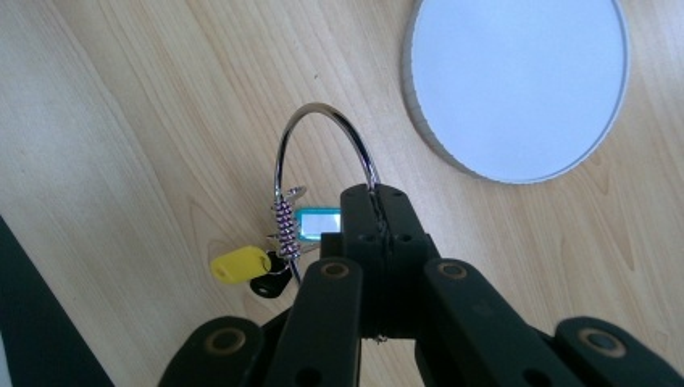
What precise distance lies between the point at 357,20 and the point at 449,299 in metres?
0.214

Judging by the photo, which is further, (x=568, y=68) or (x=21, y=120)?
(x=568, y=68)

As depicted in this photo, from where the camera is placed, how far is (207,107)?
22.0 centimetres

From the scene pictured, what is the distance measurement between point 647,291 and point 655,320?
2.8 cm

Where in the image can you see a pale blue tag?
[318, 223]

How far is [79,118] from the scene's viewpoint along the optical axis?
20.8cm

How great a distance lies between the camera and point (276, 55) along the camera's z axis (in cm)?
22.4

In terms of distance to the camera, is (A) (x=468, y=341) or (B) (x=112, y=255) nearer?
(A) (x=468, y=341)

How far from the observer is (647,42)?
272 mm

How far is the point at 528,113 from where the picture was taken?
246 millimetres

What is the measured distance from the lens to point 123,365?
227 millimetres

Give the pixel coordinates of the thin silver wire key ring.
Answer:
[323,141]

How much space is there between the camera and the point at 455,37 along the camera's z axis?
0.230m

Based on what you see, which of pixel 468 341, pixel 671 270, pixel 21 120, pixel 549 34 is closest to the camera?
pixel 468 341

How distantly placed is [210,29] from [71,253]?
0.163 m

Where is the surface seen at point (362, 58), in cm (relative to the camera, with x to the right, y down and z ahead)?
(1.5, -9.1, 23.4)

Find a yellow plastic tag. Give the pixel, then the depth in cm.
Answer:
[241, 266], 21.6 cm

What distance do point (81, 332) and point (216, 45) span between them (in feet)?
0.659

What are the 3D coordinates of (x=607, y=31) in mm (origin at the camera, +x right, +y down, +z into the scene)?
(193, -118, 251)

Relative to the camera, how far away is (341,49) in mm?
231
